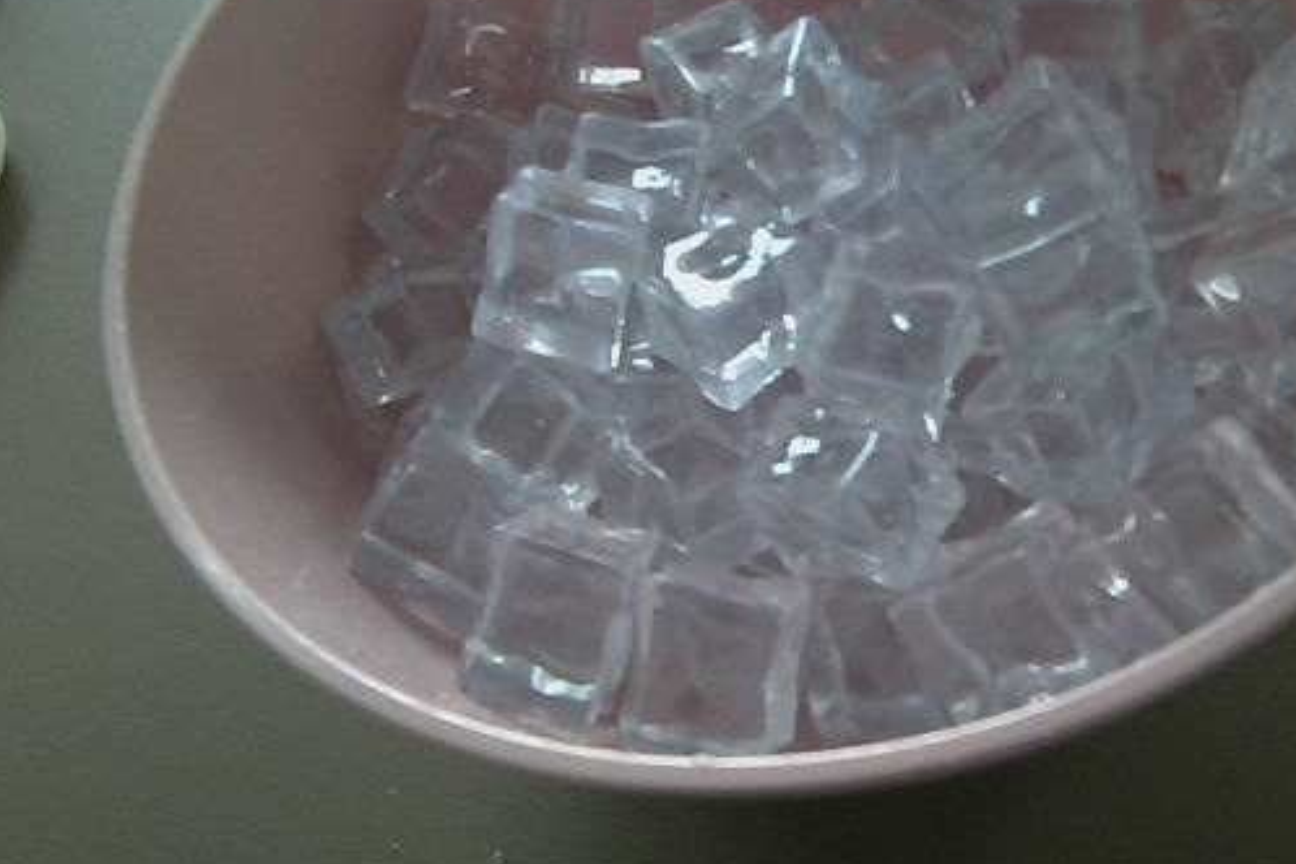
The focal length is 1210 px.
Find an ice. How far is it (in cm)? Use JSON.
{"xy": [566, 235], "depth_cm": 19.9}
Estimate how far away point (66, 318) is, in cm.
30.7
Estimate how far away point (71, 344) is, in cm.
30.2
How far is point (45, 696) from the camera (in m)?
0.254
